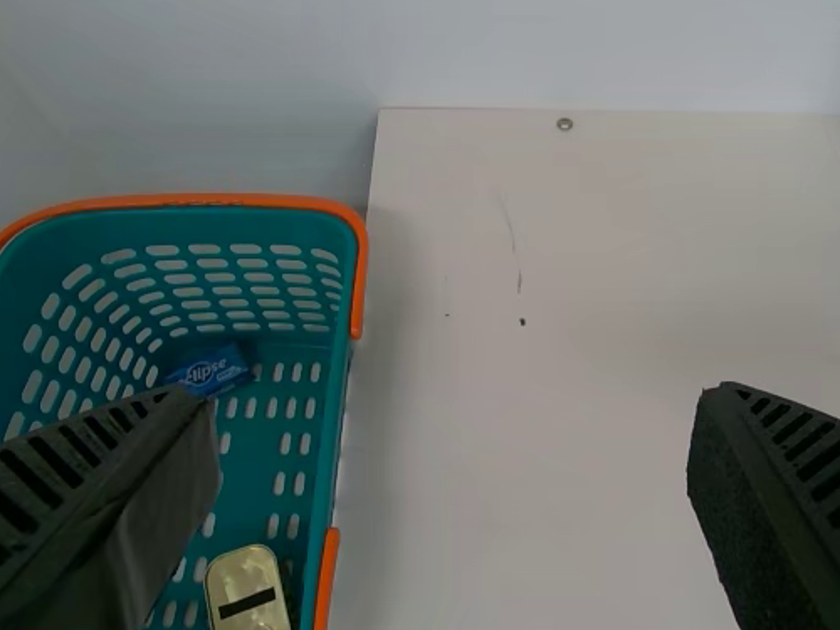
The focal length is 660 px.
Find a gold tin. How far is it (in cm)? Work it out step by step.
Position in the image: (252, 617)
Edge pixels: (211, 624), (287, 611)
Apparent span = sqrt((287 - 211)**2 + (624 - 611)**2) = 77 px
True span ~ 5.7 cm
Depth = focal length * true span / apparent span = 660 * 5.7 / 77 = 48.9 cm
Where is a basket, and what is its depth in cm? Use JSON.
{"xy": [281, 456], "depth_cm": 59.4}
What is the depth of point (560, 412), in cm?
47.1
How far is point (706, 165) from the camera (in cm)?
59.1
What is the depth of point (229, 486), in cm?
58.1
